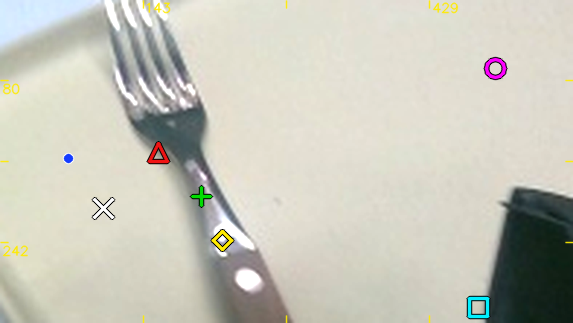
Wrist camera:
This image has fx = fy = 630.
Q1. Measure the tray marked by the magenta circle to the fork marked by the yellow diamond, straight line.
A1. Approx. 0.122m

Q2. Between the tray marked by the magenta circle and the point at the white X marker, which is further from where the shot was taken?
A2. The tray marked by the magenta circle

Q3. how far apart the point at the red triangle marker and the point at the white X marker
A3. Approx. 0.026m

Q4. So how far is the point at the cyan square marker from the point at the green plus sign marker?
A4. Approx. 0.080m

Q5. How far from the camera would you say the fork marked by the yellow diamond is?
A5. Approx. 0.176m

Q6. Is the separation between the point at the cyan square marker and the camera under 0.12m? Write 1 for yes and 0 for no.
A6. 0

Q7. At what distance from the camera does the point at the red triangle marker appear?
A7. Approx. 0.194m

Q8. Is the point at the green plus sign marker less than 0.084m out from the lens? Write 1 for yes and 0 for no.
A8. 0

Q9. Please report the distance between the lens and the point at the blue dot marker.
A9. Approx. 0.188m

